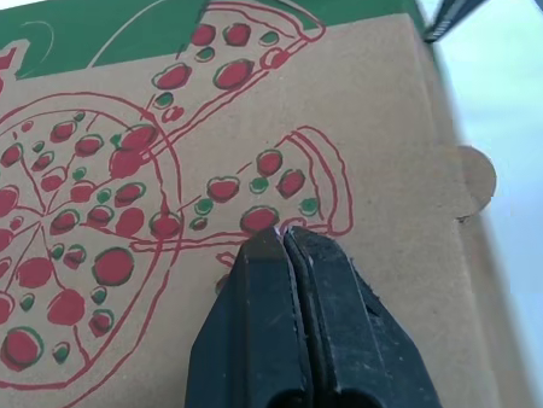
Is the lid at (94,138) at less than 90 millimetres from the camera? No
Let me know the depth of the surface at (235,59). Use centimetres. The surface at (235,59) has a depth from the camera of 14.3 centimetres.
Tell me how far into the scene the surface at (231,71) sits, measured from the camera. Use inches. Along the camera's viewing axis, the surface at (231,71) is 5.5 inches out.
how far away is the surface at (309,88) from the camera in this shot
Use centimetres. The z-distance from the camera to the surface at (309,88) is 13.1 centimetres.
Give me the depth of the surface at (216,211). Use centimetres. Relative to the camera, the surface at (216,211) sits at a depth of 11.6 centimetres.
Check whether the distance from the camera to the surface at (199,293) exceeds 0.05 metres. Yes
